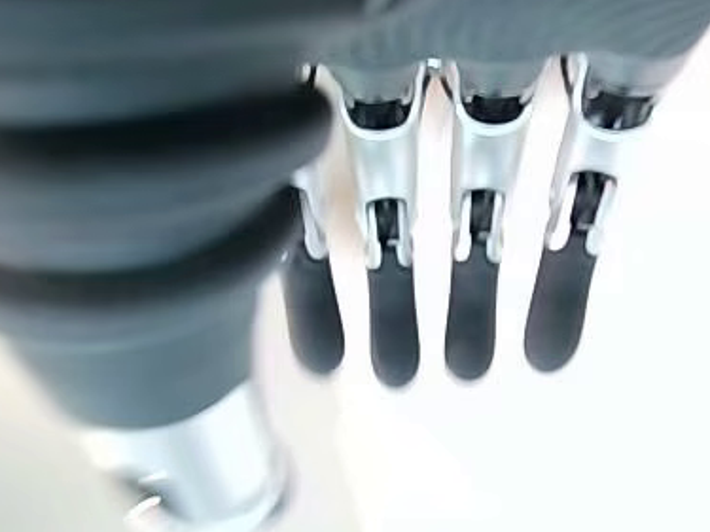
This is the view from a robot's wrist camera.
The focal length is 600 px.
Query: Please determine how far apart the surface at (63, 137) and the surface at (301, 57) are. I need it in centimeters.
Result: 3cm
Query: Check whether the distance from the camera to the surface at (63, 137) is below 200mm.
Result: yes
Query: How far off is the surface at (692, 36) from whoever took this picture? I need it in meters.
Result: 0.12m
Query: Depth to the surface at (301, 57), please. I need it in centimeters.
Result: 7cm
